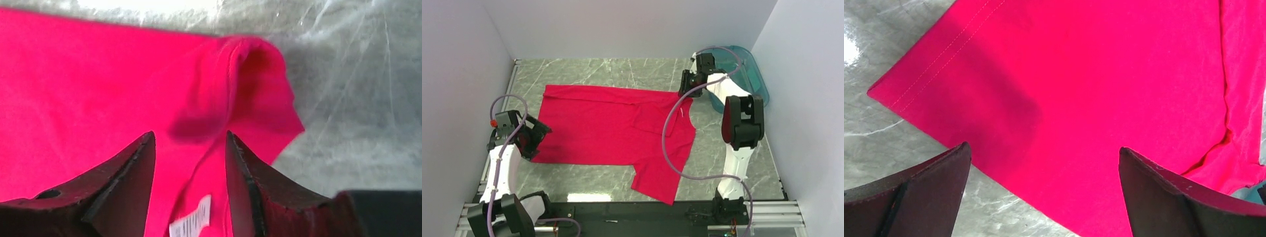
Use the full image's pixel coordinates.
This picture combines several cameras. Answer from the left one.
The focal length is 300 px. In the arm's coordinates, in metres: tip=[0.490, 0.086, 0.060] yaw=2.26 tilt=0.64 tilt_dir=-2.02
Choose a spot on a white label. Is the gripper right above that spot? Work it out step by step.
White label: at (190, 227)
Where the gripper would land: (202, 125)
Error right in the image ~ -0.005 m
Error up in the image ~ -0.066 m
Image right, in the arm's axes = (cos(yaw), sin(yaw)) = (cos(2.26), sin(2.26)) = (-0.636, 0.772)
Image up, in the arm's axes = (-sin(yaw), cos(yaw)) = (-0.772, -0.636)
Move = error right * image right + error up * image up = -0.005 * (-0.636, 0.772) + (-0.066) * (-0.772, -0.636) = (0.054, 0.038) m
Goal = tip + move = (0.490, 0.086) + (0.054, 0.038) = (0.544, 0.124) m
Length of the move = sqrt(0.054**2 + 0.038**2) = 0.066 m
Lined up (within 0.02 m)? 0.066 >= 0.02, so no
